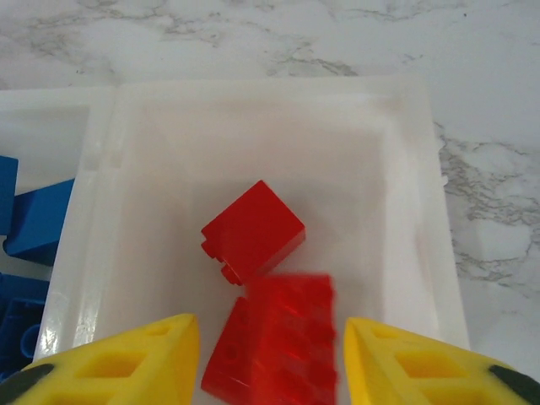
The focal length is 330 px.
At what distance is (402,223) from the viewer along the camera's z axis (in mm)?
127

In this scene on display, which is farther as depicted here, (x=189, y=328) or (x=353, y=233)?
(x=353, y=233)

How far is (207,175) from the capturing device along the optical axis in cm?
18.4

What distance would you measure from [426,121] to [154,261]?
123mm

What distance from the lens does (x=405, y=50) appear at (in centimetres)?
22.8

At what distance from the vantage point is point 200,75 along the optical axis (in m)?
0.232

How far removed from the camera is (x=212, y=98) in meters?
0.129

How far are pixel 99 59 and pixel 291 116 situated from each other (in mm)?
187

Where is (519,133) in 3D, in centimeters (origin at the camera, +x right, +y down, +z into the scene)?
(15.3, -4.4, 20.1)

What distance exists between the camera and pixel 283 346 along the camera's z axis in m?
0.128

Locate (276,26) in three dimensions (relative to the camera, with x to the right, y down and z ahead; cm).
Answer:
(0.5, -13.1, 24.3)

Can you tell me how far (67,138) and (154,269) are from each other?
0.232 ft

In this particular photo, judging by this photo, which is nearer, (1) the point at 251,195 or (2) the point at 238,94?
(2) the point at 238,94

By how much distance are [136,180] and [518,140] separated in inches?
8.56

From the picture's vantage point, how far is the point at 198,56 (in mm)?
238

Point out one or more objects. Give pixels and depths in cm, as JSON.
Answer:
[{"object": "end bin", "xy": [434, 194], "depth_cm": 11.2}, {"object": "blurry red lego", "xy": [291, 321], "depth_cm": 13.0}]

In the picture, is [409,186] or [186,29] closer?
[409,186]

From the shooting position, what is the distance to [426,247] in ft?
0.356
